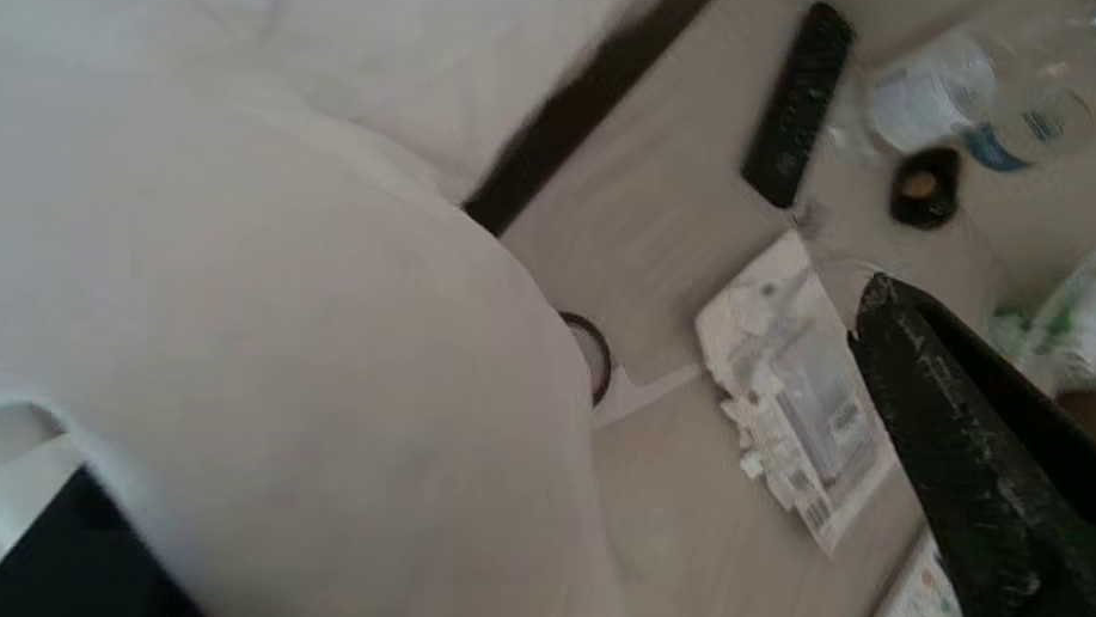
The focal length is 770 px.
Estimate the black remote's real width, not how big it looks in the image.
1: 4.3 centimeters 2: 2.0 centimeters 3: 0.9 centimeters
1: 4.3 centimeters
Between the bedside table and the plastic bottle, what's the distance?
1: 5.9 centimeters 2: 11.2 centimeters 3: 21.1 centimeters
3: 21.1 centimeters
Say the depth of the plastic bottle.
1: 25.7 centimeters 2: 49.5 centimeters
2: 49.5 centimeters
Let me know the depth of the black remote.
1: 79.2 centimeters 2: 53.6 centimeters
2: 53.6 centimeters
